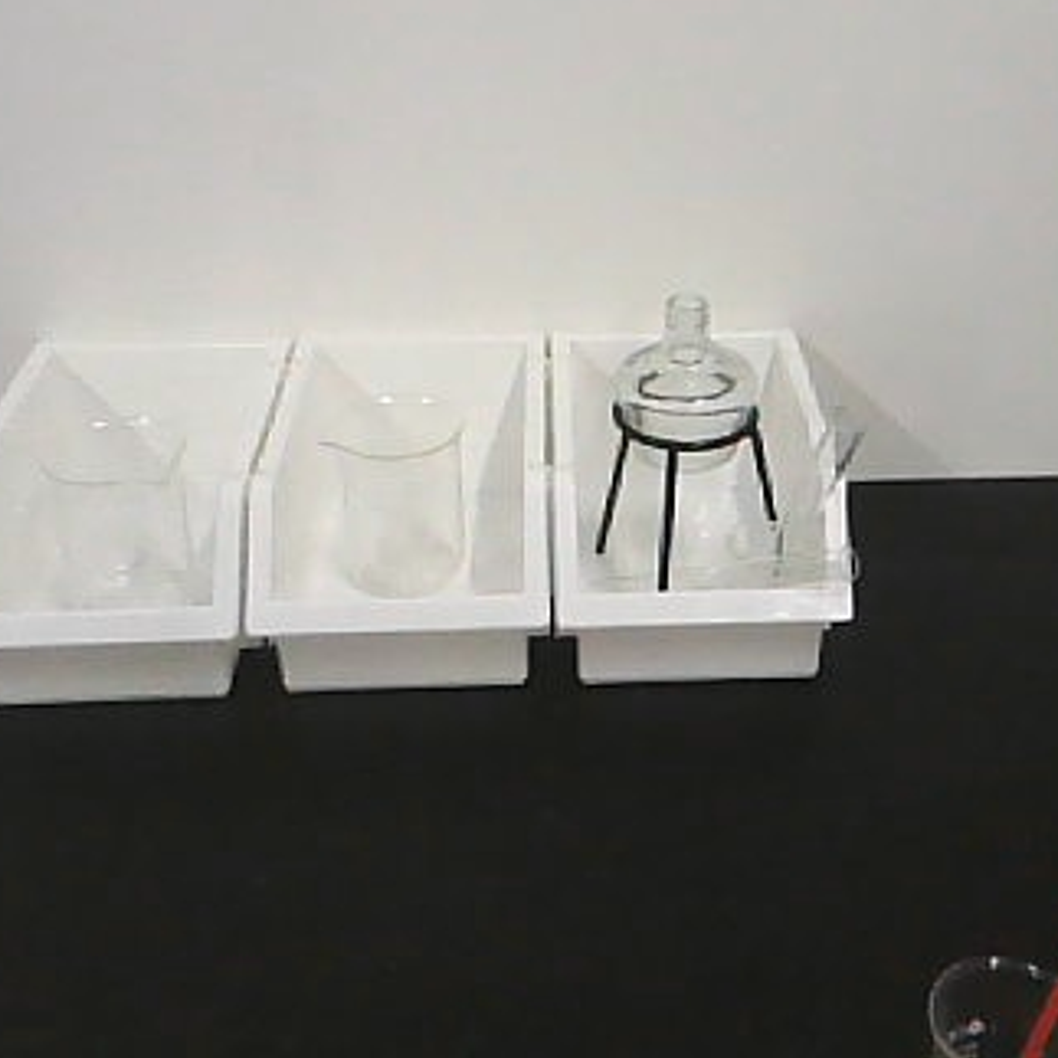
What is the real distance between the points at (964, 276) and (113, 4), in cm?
53.4
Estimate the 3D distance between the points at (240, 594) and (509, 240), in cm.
28.6
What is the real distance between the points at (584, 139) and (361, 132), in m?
0.132
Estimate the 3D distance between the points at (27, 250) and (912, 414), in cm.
56.3
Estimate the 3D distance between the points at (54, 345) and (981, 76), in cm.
58.8
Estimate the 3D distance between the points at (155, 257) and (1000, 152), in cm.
51.7
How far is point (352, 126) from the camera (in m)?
0.951
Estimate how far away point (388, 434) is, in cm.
101.3
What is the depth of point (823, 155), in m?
0.973
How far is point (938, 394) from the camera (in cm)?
104.2
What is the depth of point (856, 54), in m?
0.946
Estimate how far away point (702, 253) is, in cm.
99.9
